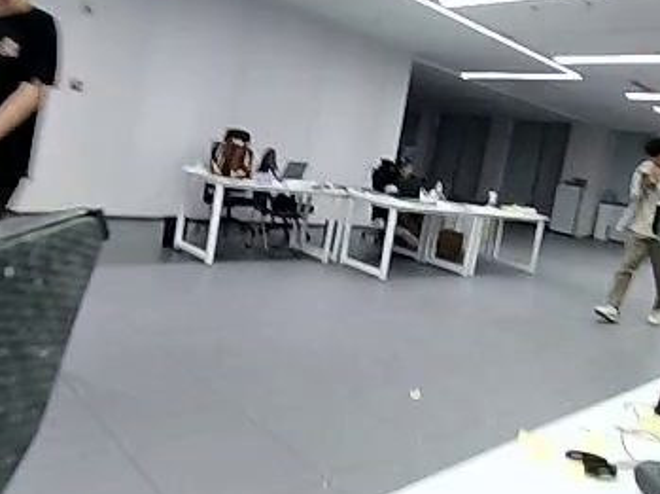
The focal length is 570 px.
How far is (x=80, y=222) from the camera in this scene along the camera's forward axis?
105mm

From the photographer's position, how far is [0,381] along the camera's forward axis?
9.2 cm

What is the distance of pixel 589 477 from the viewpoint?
76.0 centimetres

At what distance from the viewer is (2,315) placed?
0.09 m
